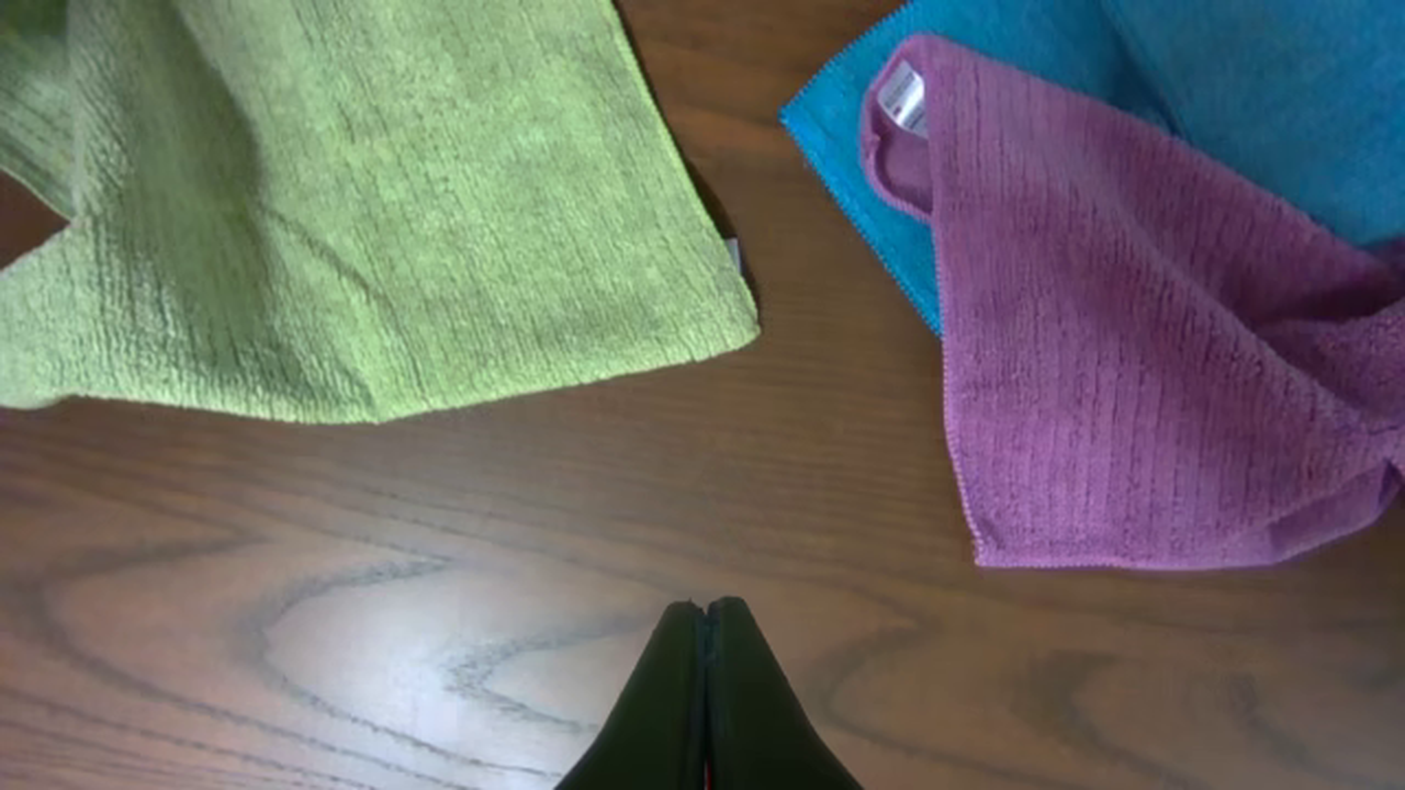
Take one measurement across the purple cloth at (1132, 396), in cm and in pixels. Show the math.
True size ≈ 17.1 cm
Edge pixels: (1132, 119), (1132, 567)
Size in pixels = 567 - 119 = 448 px
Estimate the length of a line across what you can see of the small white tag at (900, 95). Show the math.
True size ≈ 2.5 cm
Edge pixels: (898, 64), (904, 128)
Size in pixels = √((904 - 898)² + (128 - 64)²) = 64 px
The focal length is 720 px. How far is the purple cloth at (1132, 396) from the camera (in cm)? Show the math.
Depth = focal length × true size / size in pixels = 720 × 17.1 / 448 = 27.5 cm
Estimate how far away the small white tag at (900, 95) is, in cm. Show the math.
Depth = focal length × true size / size in pixels = 720 × 2.5 / 64 = 28.1 cm
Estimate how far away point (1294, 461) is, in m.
0.247
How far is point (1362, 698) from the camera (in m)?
0.282
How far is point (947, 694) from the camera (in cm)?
28.5
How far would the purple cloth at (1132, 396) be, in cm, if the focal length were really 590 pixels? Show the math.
Depth = focal length × true size / size in pixels = 590 × 17.1 / 448 = 22.5 cm
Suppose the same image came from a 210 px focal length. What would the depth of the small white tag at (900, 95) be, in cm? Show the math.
Depth = focal length × true size / size in pixels = 210 × 2.5 / 64 = 8.2 cm
